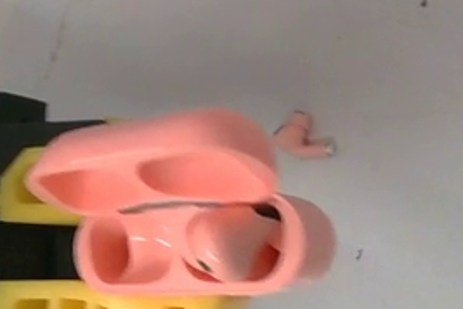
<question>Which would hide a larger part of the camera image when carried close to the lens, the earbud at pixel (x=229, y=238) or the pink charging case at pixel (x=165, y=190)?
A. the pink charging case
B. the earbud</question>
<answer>A.</answer>
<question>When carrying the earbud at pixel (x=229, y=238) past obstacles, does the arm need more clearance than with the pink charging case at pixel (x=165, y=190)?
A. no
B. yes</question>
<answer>A.</answer>
